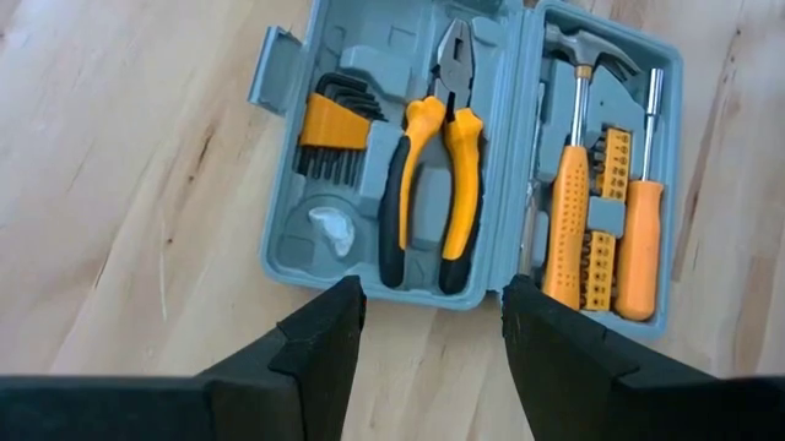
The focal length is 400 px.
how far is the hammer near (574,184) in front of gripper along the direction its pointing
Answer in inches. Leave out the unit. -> 5.6
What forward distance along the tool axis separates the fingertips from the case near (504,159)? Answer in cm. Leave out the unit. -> 13.8
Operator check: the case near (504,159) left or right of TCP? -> right
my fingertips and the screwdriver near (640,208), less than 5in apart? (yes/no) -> No
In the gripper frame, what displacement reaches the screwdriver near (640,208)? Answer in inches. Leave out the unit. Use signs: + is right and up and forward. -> 5.9, -0.9, 5.9
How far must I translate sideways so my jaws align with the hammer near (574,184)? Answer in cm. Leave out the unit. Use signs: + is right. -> 10.0
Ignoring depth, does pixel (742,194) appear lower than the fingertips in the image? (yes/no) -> No
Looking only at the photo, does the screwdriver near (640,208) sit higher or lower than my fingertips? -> Higher
